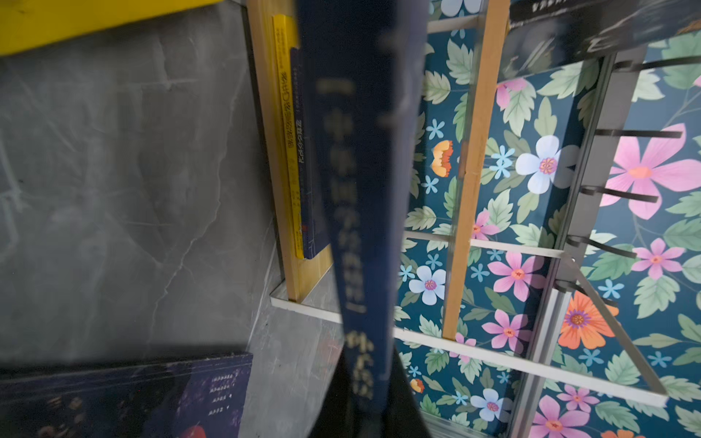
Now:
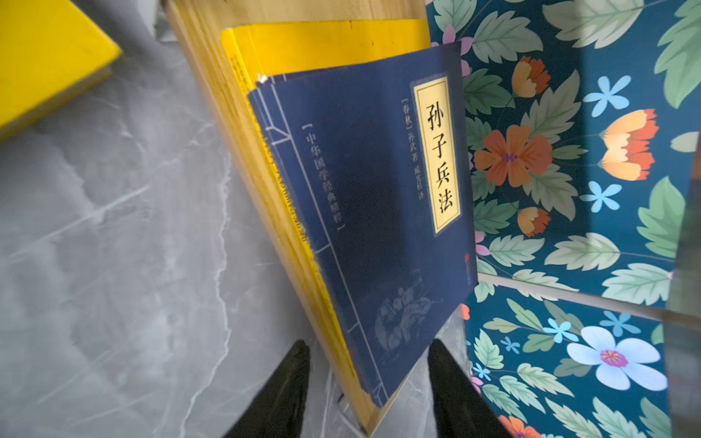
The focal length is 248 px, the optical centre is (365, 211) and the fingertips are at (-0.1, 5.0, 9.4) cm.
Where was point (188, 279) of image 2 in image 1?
[204, 153]
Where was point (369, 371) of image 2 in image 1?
[307, 231]
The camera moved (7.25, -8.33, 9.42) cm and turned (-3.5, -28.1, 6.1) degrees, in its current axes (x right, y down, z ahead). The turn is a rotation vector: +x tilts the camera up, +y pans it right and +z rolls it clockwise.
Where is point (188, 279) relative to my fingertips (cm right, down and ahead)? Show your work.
Same point in image 1: (204, 153)
Lens distortion: small
Corrected for the turn = (204, 153) rotated by (3.5, 28.1, -6.1) degrees = (338, 156)
Shift in x = 338 − 188 = 150 px
Pixels from centre = 338 − 365 = -27 px
Depth = (focal length × move right − pixels from centre × move ahead) ÷ shift = (248 × 7.25 − (-27) × 9.42) ÷ 150 = (1798 − (-254.34)) ÷ 150 = 2052.34 ÷ 150 = 13.7 cm
Right of the camera ≈ -9.9 cm
Down from the camera ≈ 3.5 cm
From the fingertips = (right, down, depth) − fingertips = (-9.9, 3.5, 13.7) − (-0.1, 5.0, 9.4) = (-9.8, -1.5, 4.3) cm
Between the fingers? no
